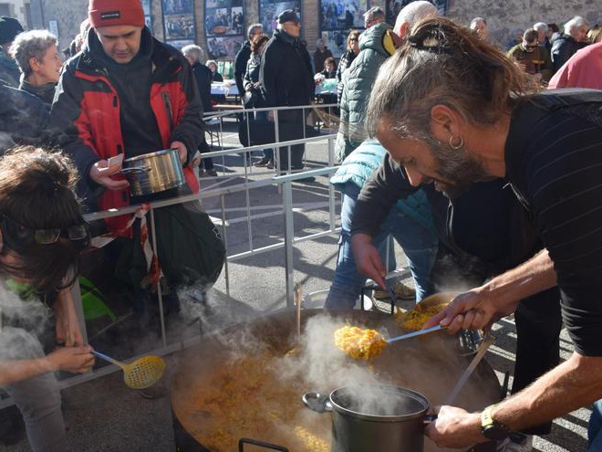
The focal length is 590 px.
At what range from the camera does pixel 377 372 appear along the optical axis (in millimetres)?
3086

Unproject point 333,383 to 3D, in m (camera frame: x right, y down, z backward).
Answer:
(0.16, 0.78, -2.93)

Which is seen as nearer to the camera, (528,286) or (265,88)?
(528,286)

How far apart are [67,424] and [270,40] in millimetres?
7496

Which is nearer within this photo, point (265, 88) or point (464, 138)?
point (464, 138)

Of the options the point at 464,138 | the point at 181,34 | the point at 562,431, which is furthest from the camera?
the point at 181,34

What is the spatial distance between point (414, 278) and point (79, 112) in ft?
7.93

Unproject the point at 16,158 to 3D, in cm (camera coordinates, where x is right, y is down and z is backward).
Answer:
(-103, -25, -208)

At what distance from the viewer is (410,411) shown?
210cm

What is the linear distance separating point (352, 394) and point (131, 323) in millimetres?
2535

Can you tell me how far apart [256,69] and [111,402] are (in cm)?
807

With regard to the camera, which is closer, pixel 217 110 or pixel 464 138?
pixel 464 138

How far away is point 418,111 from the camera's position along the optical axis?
1.74m

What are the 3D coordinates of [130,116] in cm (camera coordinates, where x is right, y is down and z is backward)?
(-114, -73, -385)

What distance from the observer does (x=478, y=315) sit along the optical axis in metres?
2.46

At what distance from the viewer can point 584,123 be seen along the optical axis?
1572 mm

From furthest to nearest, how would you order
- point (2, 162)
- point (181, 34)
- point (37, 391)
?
point (181, 34), point (37, 391), point (2, 162)

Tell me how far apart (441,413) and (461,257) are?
141 centimetres

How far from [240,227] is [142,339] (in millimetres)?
3152

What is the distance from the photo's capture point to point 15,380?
7.24ft

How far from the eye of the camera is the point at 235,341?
3.03m

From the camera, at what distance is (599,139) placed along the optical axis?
5.10 feet

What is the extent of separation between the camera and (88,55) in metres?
3.72
